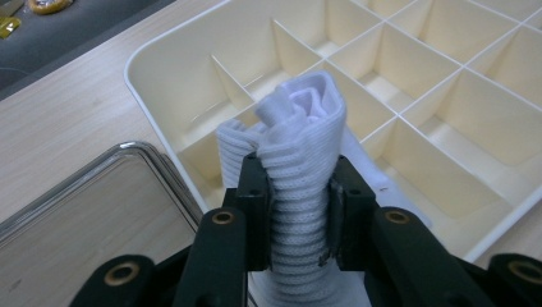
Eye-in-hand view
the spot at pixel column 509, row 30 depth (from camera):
184 millimetres.
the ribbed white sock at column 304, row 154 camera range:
85 millimetres.
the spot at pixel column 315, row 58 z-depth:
195 millimetres.
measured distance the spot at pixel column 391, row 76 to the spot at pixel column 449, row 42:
55 millimetres.
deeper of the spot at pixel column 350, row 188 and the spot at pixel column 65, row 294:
The spot at pixel column 65, row 294.
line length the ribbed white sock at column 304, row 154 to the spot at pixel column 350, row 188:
17 millimetres.
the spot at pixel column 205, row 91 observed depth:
222 millimetres.
